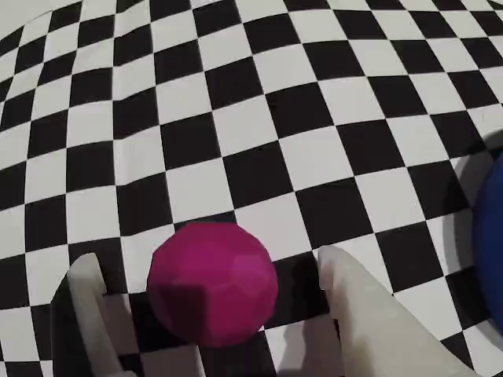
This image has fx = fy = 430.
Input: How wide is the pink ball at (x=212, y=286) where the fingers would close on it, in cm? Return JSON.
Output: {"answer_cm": 3.2}
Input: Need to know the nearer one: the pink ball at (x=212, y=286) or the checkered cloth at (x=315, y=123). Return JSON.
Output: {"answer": "pink ball"}
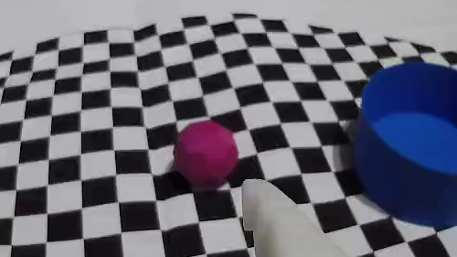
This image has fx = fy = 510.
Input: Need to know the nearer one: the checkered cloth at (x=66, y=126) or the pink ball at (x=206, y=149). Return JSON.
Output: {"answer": "pink ball"}
